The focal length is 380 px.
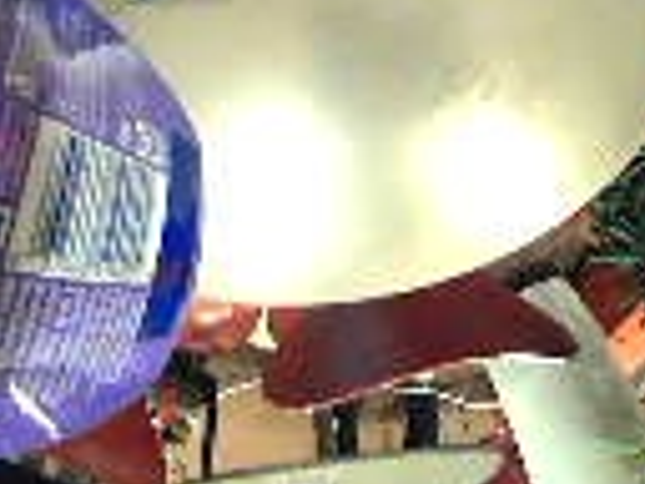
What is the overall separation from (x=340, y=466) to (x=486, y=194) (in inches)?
27.43

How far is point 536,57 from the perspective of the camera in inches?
10.39

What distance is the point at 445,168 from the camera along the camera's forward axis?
30.7cm

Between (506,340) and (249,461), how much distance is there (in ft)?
8.765

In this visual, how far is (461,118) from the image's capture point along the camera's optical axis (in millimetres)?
282

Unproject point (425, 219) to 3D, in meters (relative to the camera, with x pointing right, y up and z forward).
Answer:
(0.090, 0.018, 0.336)

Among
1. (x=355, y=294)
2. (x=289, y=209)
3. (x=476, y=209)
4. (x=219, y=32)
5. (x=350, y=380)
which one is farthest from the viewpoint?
(x=350, y=380)

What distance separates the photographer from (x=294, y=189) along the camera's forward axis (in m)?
0.291

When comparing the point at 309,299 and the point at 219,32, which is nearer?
the point at 219,32

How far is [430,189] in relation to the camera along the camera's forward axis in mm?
317

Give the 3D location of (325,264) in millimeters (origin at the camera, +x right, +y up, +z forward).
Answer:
(3, -20, 348)

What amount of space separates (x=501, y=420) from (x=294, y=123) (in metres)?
3.538

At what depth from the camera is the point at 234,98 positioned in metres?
0.236

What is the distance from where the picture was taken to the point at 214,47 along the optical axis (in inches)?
8.32

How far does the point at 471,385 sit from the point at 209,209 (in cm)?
362.6

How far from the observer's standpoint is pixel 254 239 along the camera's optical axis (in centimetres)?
31.6

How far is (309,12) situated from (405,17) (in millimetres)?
65

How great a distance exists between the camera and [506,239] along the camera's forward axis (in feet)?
1.225

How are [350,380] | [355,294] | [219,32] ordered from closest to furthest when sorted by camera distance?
[219,32] → [355,294] → [350,380]

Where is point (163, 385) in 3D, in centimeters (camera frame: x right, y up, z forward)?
(-71.2, -71.9, 168.0)

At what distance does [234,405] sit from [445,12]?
10.317ft

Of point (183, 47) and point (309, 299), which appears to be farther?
point (309, 299)

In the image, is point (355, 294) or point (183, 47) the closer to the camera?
point (183, 47)
